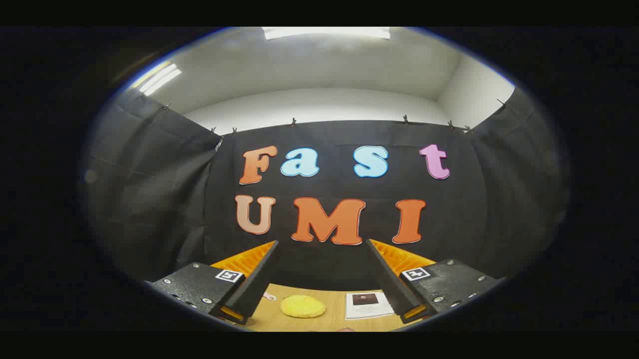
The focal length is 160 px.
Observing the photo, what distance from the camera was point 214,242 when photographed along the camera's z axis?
2.791ft

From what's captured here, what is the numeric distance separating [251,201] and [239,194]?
3.94 inches

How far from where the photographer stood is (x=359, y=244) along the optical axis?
2.319ft

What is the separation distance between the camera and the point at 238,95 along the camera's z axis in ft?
4.499

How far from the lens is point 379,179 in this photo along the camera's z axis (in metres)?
0.741

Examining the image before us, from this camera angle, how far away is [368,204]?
72.9 cm

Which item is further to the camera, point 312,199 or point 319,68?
point 319,68

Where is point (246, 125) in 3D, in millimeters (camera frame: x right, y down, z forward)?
(-714, -642, 1291)

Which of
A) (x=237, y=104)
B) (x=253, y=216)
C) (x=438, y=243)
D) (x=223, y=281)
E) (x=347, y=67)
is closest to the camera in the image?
(x=223, y=281)

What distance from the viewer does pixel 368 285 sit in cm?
66.0

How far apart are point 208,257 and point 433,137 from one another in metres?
1.691

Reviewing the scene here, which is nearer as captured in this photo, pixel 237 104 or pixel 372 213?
pixel 372 213

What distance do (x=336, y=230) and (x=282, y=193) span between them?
1.120 feet

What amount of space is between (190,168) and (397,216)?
129.0 centimetres

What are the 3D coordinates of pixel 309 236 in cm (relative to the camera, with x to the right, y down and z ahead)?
(-7.1, 27.9, 75.3)

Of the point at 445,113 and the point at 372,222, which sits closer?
the point at 372,222

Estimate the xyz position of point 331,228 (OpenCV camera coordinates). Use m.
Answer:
(0.036, 0.225, 0.740)

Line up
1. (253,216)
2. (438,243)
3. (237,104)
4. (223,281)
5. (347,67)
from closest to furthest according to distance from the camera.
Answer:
(223,281) < (438,243) < (253,216) < (347,67) < (237,104)

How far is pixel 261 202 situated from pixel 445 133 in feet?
3.763

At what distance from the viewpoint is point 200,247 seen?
84.6 cm

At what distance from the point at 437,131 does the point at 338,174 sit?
65.8cm

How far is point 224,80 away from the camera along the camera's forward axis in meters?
1.092

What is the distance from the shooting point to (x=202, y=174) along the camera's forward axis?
927 mm
